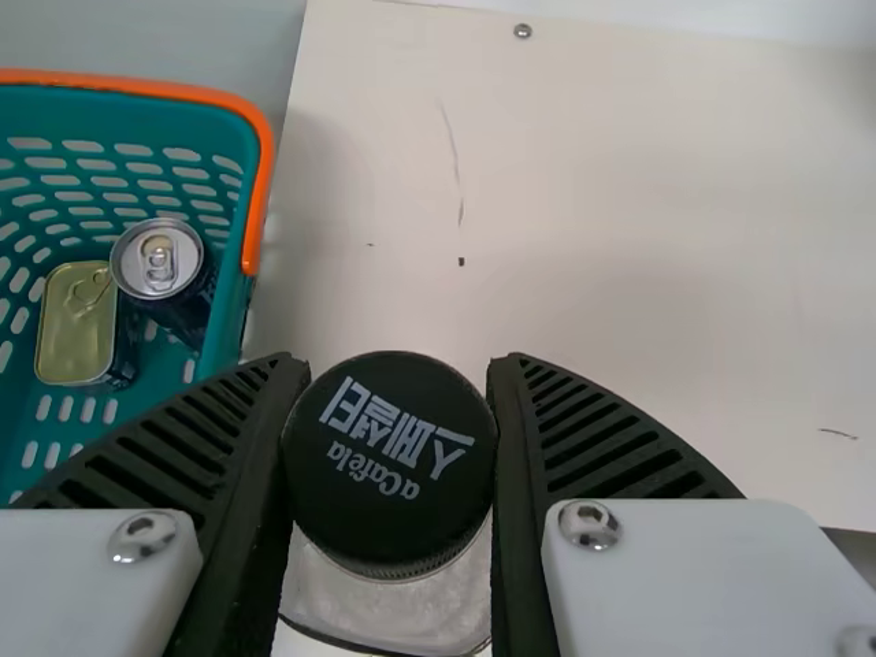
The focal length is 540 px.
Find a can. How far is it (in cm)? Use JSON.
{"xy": [86, 336], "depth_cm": 40.4}
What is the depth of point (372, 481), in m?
0.090
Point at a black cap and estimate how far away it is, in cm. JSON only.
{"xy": [390, 434], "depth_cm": 9.4}
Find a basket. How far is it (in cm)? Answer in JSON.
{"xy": [101, 153], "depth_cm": 36.9}
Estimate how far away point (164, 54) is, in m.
0.472
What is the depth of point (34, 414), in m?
0.427
